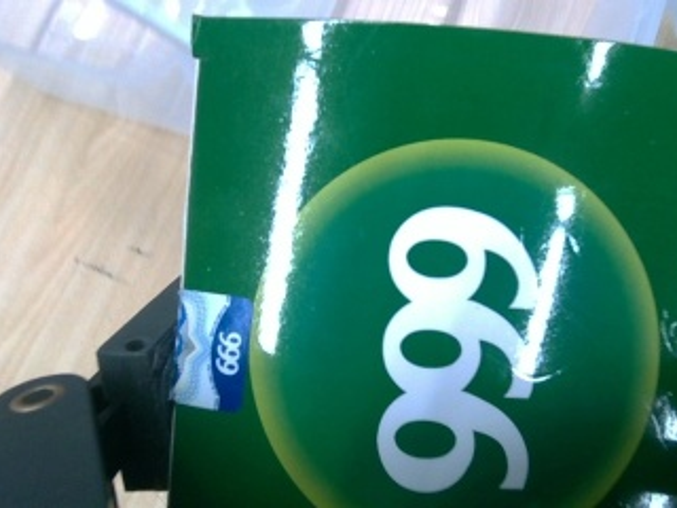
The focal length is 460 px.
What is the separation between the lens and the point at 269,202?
7.0 cm

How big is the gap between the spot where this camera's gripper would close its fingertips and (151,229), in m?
0.239

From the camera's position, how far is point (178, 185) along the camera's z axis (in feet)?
1.013

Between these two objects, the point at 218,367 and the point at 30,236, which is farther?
the point at 30,236

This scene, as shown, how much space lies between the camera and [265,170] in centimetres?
7.0

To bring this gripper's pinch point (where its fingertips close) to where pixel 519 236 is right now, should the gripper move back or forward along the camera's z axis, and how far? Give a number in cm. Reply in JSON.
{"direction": "back", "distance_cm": 4.6}

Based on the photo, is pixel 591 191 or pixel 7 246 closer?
pixel 591 191

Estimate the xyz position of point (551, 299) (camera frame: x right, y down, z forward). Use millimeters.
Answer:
(32, 7, 66)

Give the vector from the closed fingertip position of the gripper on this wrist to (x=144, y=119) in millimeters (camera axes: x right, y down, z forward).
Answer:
(-149, -98, 209)

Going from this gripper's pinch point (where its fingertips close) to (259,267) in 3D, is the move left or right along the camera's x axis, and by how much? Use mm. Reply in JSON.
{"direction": "left", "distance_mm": 31}

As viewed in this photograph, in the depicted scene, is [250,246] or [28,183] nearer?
[250,246]

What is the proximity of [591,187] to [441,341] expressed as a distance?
32 mm

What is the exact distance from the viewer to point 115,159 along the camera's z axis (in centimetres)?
32.0

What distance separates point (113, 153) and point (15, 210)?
0.247ft

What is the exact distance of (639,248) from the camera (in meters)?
0.065

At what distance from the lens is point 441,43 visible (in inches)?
2.65

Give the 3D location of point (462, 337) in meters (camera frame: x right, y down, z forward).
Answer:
(0.018, 0.012, 0.067)

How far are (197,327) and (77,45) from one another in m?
0.349

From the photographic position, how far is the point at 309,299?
0.227ft

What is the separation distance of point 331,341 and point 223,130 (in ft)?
0.118

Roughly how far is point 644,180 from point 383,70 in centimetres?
4.2

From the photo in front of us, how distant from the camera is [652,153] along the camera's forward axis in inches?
2.56

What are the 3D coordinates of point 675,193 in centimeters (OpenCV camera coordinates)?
(5.1, -0.9, 6.5)

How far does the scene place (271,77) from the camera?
7.0 centimetres
